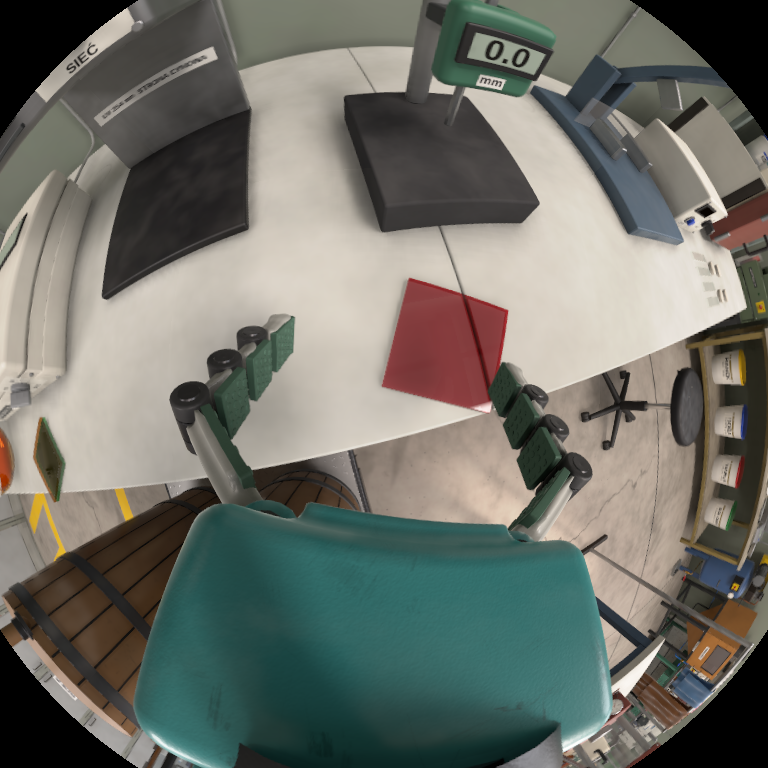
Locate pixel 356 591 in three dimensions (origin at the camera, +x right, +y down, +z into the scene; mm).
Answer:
(-4, 30, 32)

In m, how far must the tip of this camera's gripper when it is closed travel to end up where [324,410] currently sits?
0.09

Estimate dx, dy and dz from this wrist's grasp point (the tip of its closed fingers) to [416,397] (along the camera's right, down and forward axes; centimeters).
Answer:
(1.7, 2.6, 6.2)

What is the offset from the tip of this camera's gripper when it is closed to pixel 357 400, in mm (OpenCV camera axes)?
(-28, 28, 59)

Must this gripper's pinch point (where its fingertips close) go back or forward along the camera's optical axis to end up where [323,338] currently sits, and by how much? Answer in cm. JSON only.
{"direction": "forward", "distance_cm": 5.9}

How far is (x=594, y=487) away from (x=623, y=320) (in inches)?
56.04

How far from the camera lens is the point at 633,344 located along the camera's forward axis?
233 mm

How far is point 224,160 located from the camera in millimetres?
193

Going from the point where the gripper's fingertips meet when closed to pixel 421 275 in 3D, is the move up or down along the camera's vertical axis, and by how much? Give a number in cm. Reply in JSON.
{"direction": "up", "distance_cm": 7.4}

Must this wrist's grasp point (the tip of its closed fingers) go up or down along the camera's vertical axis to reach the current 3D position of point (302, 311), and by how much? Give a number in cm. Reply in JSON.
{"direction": "up", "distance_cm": 4.2}

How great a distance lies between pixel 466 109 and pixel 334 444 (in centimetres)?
37.7

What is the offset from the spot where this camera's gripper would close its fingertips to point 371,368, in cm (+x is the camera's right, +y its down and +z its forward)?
(-1.7, 0.4, 6.0)

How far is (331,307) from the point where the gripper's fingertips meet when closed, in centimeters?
8.9

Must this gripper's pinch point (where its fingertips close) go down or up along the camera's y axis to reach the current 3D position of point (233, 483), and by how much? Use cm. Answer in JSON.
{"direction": "down", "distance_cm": 4.1}

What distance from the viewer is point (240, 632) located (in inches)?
0.88

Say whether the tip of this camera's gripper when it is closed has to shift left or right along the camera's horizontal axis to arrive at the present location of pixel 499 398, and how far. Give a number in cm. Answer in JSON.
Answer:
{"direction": "right", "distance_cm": 5.6}

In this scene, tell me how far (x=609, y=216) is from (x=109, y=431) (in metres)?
0.68

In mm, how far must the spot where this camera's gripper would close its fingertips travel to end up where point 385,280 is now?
94

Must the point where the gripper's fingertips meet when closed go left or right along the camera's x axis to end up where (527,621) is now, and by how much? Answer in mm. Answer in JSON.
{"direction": "right", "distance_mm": 16}

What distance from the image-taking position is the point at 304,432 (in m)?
0.20
